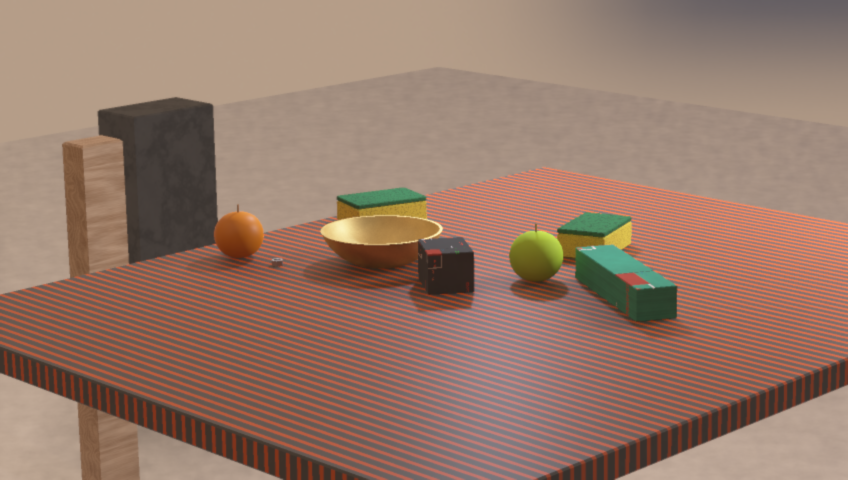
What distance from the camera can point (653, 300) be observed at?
7.036 ft

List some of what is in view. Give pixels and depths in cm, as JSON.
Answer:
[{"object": "sponge", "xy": [382, 204], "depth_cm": 257.1}]

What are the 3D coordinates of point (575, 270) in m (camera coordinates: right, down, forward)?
(0.175, 0.035, 2.318)

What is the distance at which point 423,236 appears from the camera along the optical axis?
2.434m

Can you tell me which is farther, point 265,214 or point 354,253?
point 265,214

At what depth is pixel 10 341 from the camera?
2.109 meters

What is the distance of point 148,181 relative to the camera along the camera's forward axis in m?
4.982

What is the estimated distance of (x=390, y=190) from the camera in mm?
2635

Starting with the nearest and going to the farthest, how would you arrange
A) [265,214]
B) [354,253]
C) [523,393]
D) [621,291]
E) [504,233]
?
[523,393] < [621,291] < [354,253] < [504,233] < [265,214]

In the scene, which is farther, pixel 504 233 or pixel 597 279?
pixel 504 233

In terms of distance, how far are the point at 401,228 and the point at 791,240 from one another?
48.2 cm

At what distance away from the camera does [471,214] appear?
2.637 metres

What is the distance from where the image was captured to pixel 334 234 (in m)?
2.427

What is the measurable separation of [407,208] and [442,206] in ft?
0.347

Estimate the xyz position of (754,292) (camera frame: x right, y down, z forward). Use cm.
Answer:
(37.1, 5.9, 225.2)

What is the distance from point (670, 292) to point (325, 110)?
573.0cm

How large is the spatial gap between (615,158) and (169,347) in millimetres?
4880

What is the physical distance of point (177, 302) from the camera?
2.246 meters
